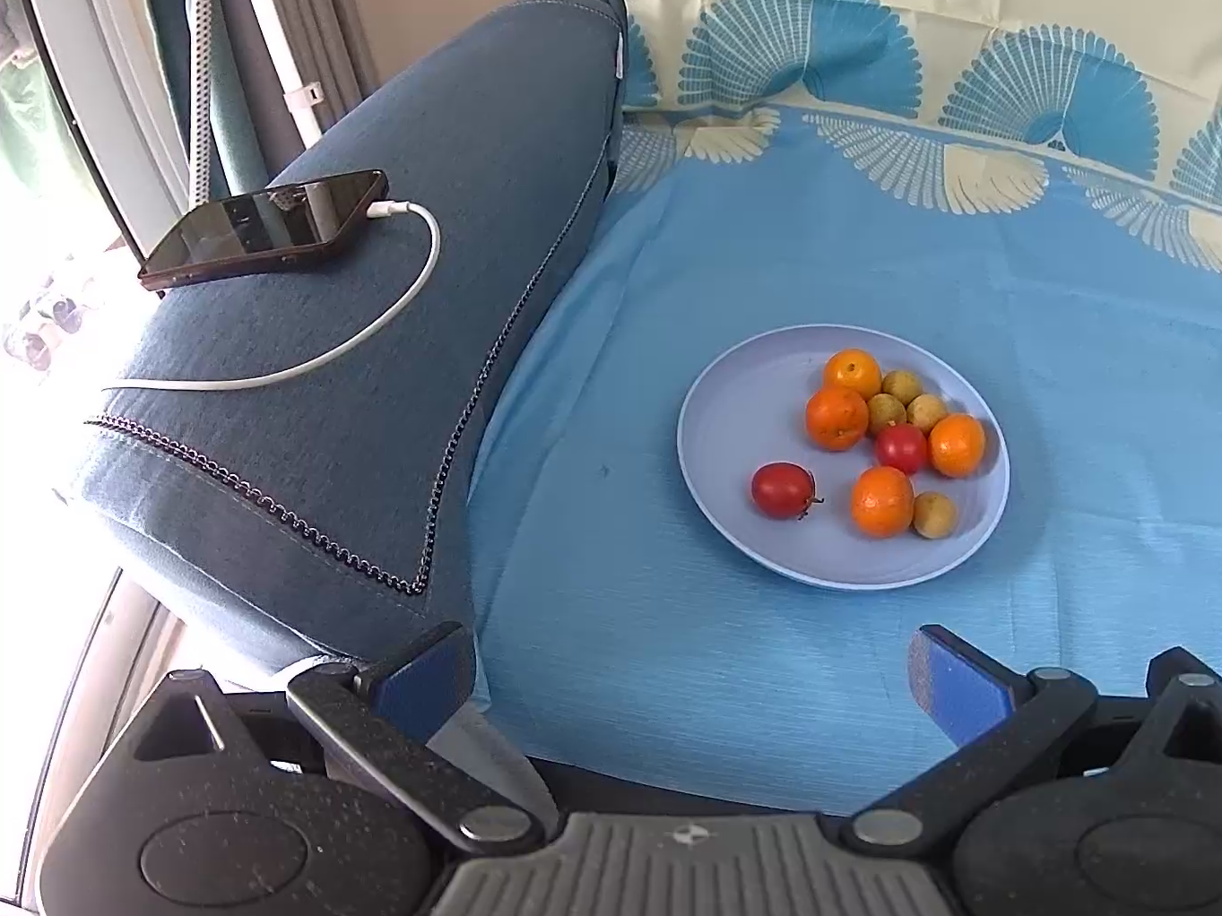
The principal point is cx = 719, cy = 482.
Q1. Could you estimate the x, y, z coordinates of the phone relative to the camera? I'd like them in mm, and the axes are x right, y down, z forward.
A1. (-214, -128, 286)

